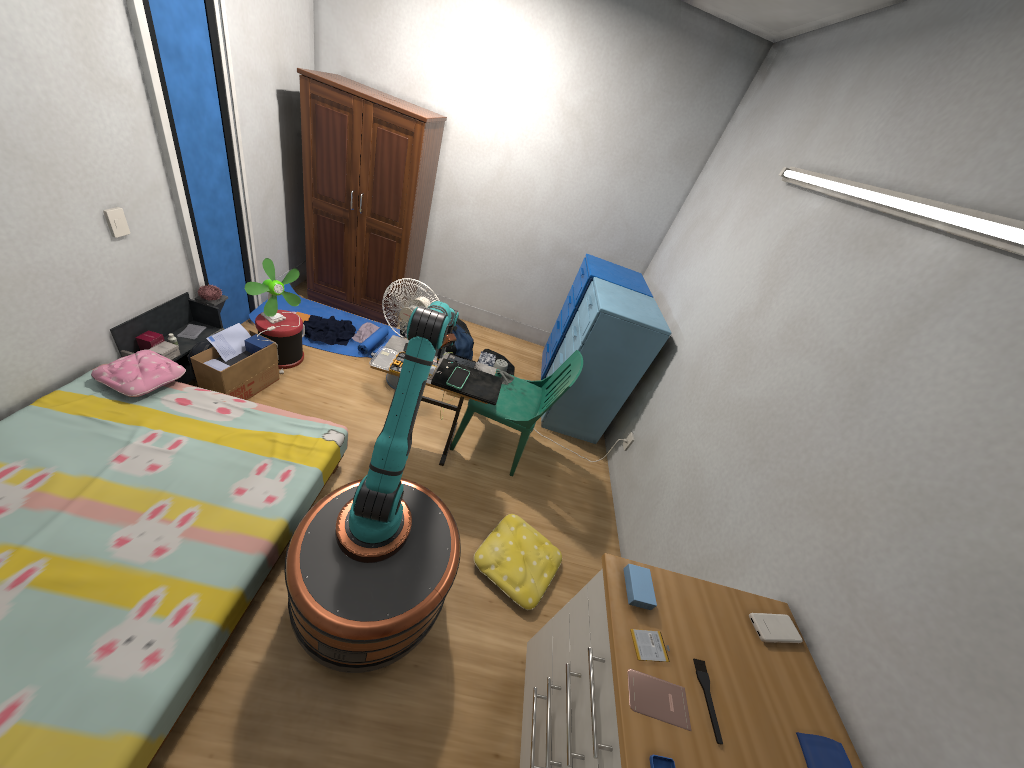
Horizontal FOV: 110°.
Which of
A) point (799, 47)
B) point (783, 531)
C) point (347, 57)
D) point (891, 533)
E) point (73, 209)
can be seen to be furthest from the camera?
point (347, 57)

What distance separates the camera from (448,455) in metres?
2.258

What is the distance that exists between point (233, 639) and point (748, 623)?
1.726m

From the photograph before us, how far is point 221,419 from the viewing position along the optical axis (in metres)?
1.668

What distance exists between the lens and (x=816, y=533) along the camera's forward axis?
108.8 centimetres

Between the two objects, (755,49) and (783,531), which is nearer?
(783,531)

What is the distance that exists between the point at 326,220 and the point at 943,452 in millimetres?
3237

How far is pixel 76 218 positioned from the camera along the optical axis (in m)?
1.447

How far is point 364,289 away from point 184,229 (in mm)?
1153

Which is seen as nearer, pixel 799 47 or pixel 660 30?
pixel 799 47

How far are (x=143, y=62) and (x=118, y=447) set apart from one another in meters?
1.571

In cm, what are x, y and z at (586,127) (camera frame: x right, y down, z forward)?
(52.3, -180.0, 255.4)

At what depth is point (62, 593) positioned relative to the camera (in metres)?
1.082

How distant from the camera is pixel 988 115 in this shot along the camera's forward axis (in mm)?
990

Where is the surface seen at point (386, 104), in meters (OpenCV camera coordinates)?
(-0.748, -1.667, 2.170)

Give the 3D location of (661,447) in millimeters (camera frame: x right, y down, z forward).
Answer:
(836, 355, 2034)

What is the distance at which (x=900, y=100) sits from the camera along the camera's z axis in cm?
126.2

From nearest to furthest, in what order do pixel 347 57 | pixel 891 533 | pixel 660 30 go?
pixel 891 533 → pixel 660 30 → pixel 347 57

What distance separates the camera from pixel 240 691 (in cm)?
123.8

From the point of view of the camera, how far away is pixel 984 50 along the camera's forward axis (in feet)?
3.446

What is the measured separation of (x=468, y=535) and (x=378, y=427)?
869 mm

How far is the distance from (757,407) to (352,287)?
2.828 metres

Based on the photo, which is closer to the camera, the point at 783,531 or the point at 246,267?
the point at 783,531
